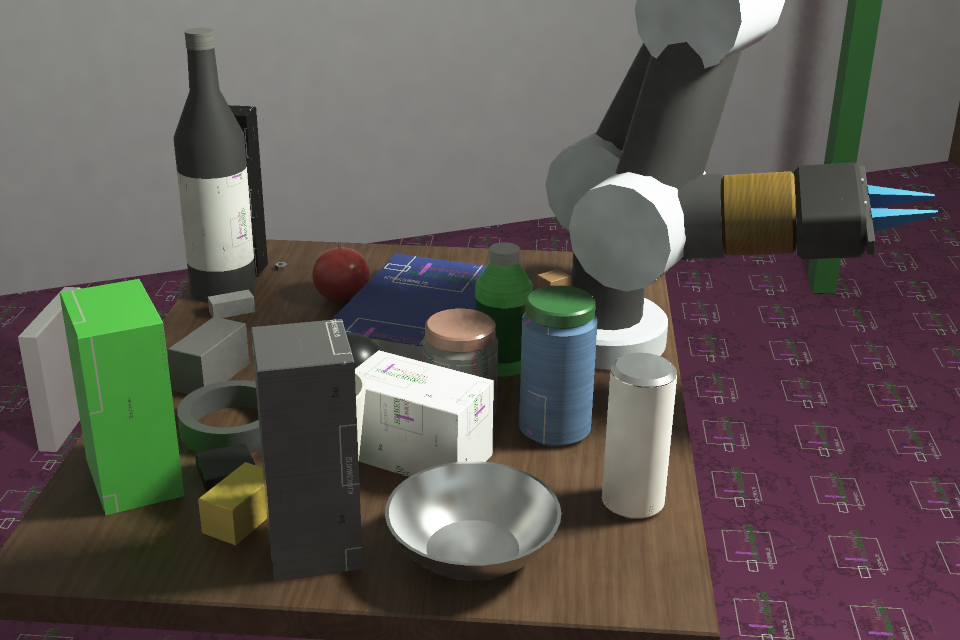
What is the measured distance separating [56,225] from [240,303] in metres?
2.36

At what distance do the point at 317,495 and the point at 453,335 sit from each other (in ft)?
0.79

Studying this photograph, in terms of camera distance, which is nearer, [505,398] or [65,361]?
[505,398]

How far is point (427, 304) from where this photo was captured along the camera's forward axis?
1291 mm

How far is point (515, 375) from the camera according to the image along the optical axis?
3.953 feet

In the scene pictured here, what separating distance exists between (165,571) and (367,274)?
50.2cm

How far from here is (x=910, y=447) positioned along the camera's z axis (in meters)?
2.79

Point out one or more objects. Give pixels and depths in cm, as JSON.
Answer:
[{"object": "block", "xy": [231, 304], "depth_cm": 131.2}]

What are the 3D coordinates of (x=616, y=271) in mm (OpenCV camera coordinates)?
(122, -43, 1058)

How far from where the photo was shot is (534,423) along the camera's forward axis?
3.530 feet

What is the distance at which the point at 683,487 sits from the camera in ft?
3.38

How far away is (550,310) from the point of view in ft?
3.37

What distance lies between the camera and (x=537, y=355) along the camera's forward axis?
1044mm

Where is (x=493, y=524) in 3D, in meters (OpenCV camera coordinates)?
(0.011, 0.168, 0.971)

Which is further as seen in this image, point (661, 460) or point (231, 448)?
point (231, 448)

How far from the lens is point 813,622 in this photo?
2.24 m

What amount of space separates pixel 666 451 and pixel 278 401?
324mm

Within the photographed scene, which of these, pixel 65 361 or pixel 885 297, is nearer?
pixel 65 361
